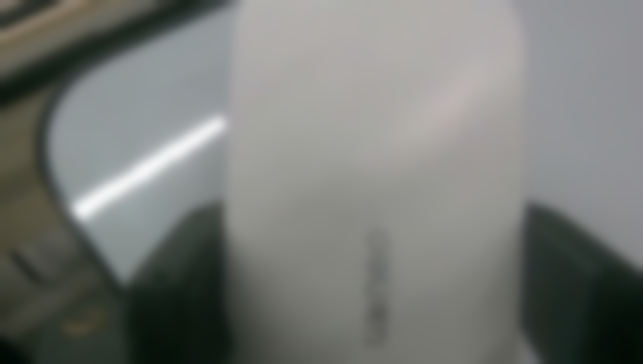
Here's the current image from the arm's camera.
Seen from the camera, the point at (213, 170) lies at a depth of 14.5 cm.
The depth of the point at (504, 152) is 8.3 cm.
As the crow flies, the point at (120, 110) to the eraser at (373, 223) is 9.9 cm.
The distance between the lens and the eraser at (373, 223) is 8.1 cm.
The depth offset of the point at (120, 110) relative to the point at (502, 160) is 5.8 cm.
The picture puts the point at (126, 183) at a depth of 13.9 cm.
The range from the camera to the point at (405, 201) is 8.2 cm.
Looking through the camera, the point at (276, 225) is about 8.2 cm away.
